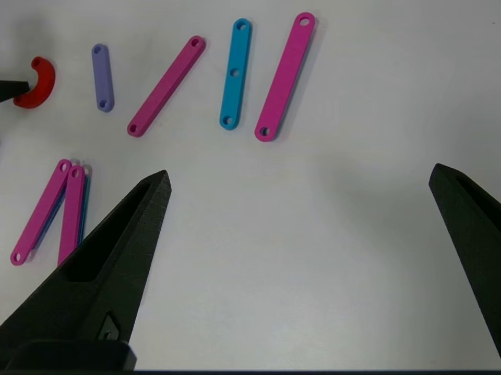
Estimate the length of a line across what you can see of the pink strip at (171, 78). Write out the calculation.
Real size ≈ 12.8 cm
Edges: (131, 135), (201, 37)
Size in pixels = √((201 - 131)² + (135 - 37)²) = 120 px
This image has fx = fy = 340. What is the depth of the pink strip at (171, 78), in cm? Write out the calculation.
Distance from the camera = focal length × real size / size in pixels = 340 × 12.8 / 120 = 36.3 cm
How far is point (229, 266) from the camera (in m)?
0.312
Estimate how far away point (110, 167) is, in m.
0.371
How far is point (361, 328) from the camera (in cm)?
27.1
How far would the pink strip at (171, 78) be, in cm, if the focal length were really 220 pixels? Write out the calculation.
Distance from the camera = focal length × real size / size in pixels = 220 × 12.8 / 120 = 23.5 cm
